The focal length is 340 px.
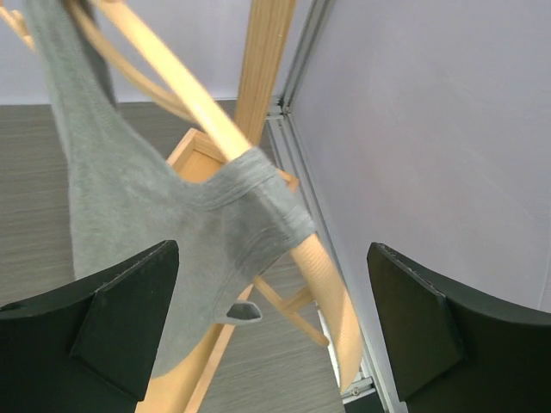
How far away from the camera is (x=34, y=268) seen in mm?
537

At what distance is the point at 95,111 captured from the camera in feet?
0.673

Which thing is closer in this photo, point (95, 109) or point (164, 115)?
point (95, 109)

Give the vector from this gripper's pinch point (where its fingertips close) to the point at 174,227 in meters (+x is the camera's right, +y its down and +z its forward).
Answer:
(-0.066, -0.003, 0.078)

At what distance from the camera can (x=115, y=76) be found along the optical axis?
67.3 centimetres

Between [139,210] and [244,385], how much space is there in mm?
394

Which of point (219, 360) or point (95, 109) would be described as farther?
point (219, 360)

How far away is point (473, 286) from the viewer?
1.359ft

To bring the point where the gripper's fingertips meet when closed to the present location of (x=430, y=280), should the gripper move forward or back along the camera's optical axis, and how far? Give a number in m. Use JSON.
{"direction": "back", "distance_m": 0.053}

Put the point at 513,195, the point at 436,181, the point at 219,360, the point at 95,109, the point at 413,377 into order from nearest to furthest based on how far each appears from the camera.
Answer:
the point at 413,377
the point at 95,109
the point at 513,195
the point at 436,181
the point at 219,360

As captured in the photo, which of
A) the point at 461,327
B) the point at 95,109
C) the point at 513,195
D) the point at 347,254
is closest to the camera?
the point at 461,327

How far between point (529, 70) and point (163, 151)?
604mm

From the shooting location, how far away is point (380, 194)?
567 millimetres

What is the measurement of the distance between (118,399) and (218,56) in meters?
0.710

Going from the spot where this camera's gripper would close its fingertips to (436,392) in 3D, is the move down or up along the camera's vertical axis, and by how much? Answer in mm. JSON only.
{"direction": "down", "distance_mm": 30}

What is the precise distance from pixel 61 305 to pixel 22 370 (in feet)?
0.047

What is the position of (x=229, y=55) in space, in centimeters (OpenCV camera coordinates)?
(-9.9, -31.6, 70.3)

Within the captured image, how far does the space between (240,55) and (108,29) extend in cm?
25.1

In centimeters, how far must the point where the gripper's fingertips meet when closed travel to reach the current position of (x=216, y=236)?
4.3

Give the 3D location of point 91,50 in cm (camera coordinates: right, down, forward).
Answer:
(-9.8, -8.3, 17.7)

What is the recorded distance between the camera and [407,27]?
1.505 feet

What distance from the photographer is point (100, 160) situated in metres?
0.250

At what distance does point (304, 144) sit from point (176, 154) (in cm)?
31.3

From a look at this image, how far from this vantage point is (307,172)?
0.769 metres

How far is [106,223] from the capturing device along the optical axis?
33.8 cm

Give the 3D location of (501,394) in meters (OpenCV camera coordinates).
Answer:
(0.043, 0.036, 0.064)

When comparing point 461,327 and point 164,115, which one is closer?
point 461,327
